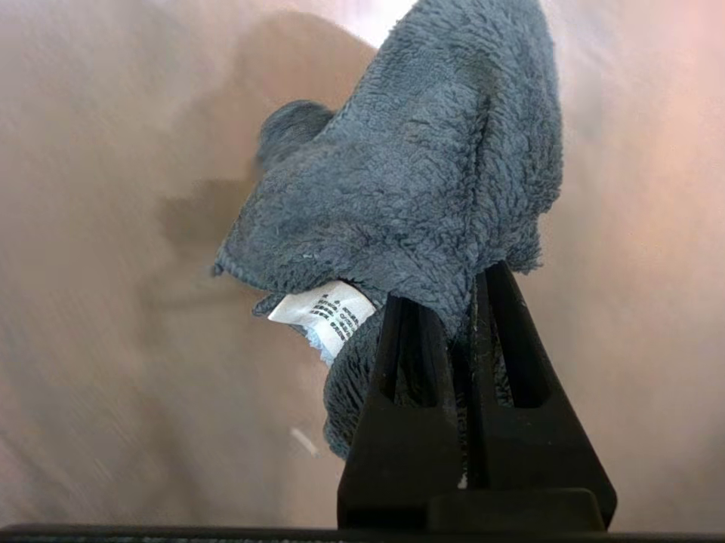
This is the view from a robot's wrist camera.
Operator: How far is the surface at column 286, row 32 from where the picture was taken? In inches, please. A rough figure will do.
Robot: 10in
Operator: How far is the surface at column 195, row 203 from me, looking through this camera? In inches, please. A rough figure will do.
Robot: 11in
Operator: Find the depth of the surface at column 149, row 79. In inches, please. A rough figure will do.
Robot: 10in
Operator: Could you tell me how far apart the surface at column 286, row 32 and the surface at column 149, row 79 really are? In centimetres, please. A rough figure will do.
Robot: 7cm
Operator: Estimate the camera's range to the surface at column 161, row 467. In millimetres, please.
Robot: 341mm
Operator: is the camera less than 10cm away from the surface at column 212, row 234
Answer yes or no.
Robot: no
